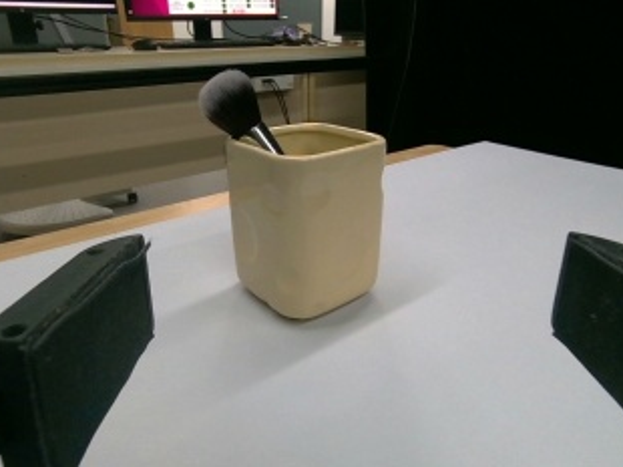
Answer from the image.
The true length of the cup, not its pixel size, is 13.8 cm.
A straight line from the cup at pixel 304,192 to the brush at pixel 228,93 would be 7.8 cm long.
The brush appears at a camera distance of 25.8 cm.
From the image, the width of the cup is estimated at 9.7 cm.
